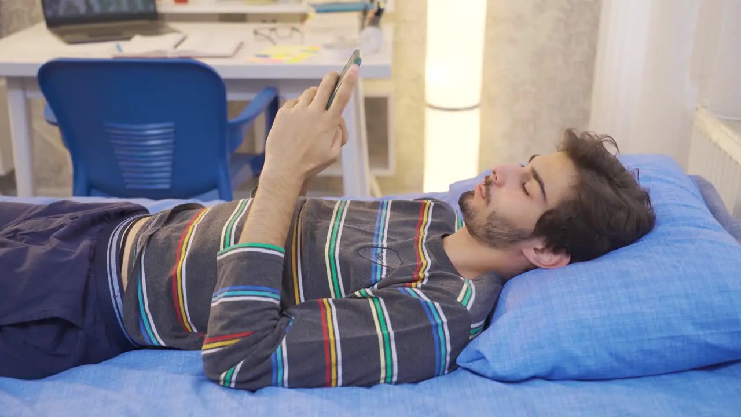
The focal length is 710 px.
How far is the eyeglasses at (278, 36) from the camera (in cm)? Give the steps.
Edge pixels: (254, 35), (303, 33)
Physical size ≈ 16.2 cm
Apparent size = √((303 − 254)² + (35 − 33)²) = 49 px
Depth = focal length × physical size / apparent size = 710 × 16.2 / 49 = 234.7 cm
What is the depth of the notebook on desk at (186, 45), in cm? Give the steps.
Edge pixels: (116, 45), (242, 45)
Physical size ≈ 38.3 cm
Apparent size = 242 − 116 = 126 px
Depth = focal length × physical size / apparent size = 710 × 38.3 / 126 = 215.8 cm
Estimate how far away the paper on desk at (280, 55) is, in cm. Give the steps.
Edge pixels: (249, 59), (319, 47)
Physical size ≈ 21.0 cm
Apparent size = √((319 − 249)² + (59 − 47)²) = 71 px
Depth = focal length × physical size / apparent size = 710 × 21.0 / 71 = 210.0 cm
